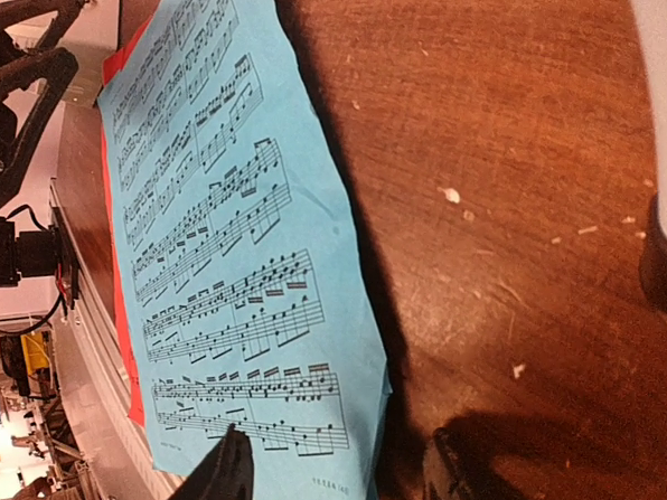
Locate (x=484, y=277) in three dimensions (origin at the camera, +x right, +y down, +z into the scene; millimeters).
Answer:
(35, 7, 84)

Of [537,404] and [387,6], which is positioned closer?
[537,404]

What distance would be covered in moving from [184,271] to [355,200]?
4.20 inches

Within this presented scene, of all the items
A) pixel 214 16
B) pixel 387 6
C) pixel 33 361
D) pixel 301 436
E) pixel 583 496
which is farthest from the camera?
pixel 33 361

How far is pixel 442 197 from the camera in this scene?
0.090m

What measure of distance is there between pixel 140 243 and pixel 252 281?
11.9cm

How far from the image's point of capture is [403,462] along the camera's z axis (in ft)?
0.329

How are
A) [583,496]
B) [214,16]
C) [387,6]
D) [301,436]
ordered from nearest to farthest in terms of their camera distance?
[583,496] → [387,6] → [301,436] → [214,16]

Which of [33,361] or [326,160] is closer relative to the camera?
[326,160]

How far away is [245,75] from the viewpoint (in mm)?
136

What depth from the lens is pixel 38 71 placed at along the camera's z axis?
11.4 cm

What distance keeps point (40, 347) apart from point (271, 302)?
3.215 ft

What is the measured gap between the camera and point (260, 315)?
5.35 inches

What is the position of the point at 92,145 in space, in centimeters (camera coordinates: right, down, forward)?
(-23.9, -10.3, 31.5)

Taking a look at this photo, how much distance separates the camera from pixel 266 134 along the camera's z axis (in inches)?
5.06

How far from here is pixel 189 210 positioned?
0.168 meters

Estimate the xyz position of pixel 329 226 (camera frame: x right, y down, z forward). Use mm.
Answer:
(-1, -7, 112)

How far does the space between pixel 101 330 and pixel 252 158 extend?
287mm

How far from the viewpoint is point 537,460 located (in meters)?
0.074

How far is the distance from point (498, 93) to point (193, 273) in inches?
5.78

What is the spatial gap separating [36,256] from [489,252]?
0.516 m

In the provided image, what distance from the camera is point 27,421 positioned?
2.747 metres

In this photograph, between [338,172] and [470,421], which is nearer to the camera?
[470,421]
